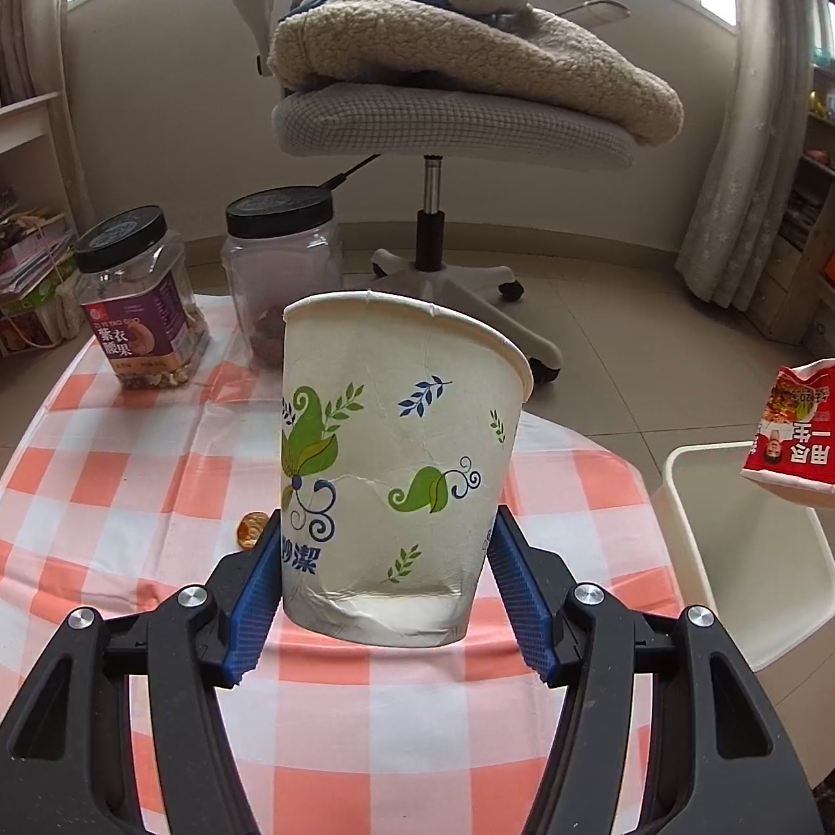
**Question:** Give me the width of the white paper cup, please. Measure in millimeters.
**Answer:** 55

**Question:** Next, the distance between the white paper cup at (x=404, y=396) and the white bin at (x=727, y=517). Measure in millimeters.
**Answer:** 525

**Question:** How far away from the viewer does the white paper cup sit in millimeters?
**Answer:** 88

